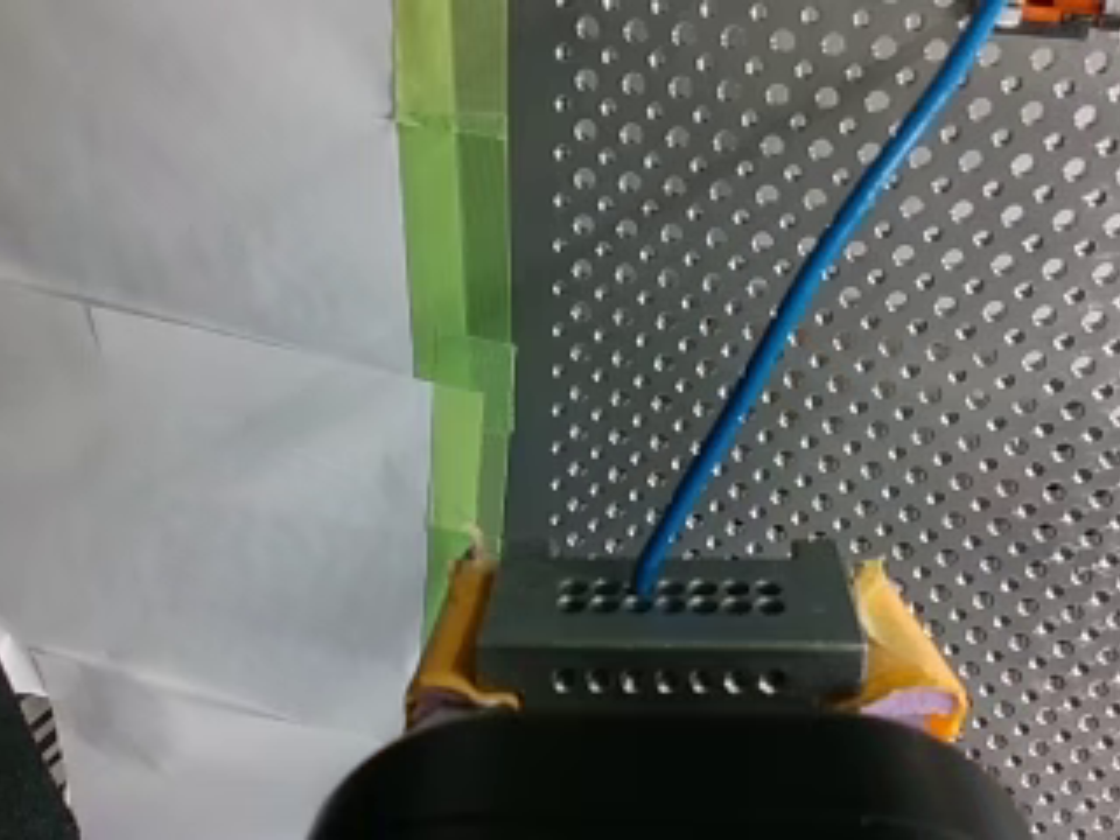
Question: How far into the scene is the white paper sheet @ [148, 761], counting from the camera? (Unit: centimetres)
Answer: Roughly 68.6cm.

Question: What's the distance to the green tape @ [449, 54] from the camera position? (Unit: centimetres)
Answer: Roughly 44.8cm.

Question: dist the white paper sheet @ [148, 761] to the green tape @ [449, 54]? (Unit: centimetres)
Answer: Roughly 50.1cm.

